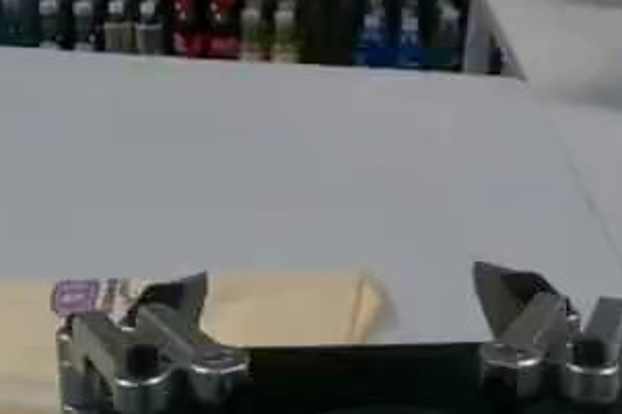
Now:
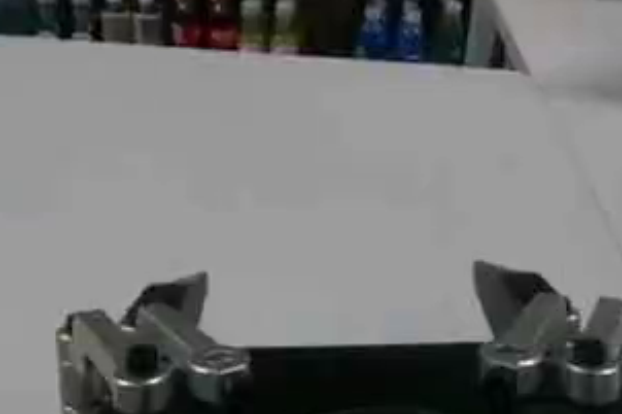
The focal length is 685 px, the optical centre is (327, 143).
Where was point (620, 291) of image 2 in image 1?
[618, 291]
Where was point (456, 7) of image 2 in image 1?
[453, 15]
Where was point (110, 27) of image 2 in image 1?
[112, 38]
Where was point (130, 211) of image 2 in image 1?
[143, 216]
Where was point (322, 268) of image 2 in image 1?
[328, 269]
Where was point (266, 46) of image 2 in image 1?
[266, 54]
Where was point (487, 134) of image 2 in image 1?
[484, 140]
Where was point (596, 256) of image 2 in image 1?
[589, 255]
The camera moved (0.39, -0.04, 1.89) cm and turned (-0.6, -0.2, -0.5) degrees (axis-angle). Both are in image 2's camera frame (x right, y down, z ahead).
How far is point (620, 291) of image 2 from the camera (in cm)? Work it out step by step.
In image 1: (618, 291)
Lens distortion: small
With the camera's turn undone = (618, 291) rotated by (0.6, 0.2, 0.5) degrees = (619, 286)
Disparity in y = 286 − 291 = -5 px, too small to triangulate
Estimated depth ≈ 39.2 cm
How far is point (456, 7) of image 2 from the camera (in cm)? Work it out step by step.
In image 1: (453, 15)
Lens distortion: small
With the camera's turn undone = (453, 15) rotated by (0.6, 0.2, 0.5) degrees = (457, 9)
Disparity in y = 9 − 7 = 2 px, too small to triangulate
Estimated depth ≈ 139.2 cm
